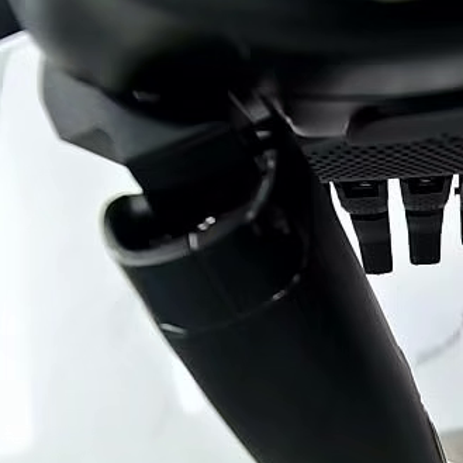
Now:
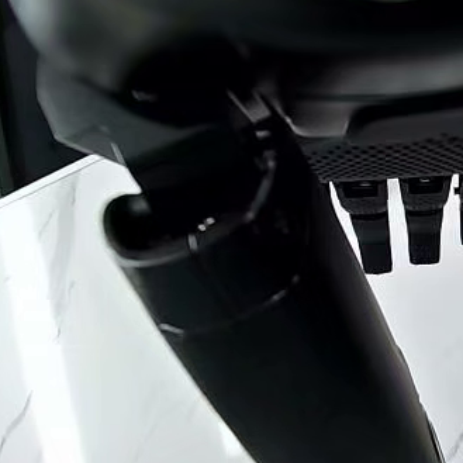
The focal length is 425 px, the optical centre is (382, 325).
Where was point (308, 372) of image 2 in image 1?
on the gripper
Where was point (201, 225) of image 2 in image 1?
on the gripper
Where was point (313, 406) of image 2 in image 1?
on the gripper
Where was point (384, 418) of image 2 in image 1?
on the gripper
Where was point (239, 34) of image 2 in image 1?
on the gripper
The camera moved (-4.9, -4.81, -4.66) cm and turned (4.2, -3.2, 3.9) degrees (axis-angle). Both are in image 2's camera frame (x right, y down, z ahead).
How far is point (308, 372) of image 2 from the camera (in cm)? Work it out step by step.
Same point in image 1: it moves with the camera, so can't triangulate
Estimated depth ≈ 6.0 cm
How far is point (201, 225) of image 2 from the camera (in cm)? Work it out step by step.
Same point in image 1: it moves with the camera, so can't triangulate
Estimated depth ≈ 5.1 cm
